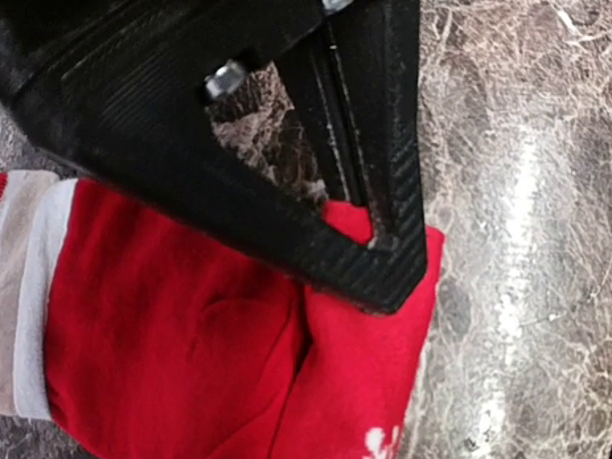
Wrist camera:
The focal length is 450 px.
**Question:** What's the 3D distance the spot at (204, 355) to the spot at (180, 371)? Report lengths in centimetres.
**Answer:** Estimated: 0.9 centimetres.

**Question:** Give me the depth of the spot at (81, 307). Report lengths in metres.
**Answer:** The camera is 0.121 metres from the spot at (81, 307).

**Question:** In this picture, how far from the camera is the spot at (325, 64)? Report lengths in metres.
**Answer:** 0.077 metres from the camera.

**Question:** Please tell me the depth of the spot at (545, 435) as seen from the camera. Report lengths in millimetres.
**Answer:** About 102 millimetres.

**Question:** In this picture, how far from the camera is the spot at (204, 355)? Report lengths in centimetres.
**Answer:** It's 10.4 centimetres away.

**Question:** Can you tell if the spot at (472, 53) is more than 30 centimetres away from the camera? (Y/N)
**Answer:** N

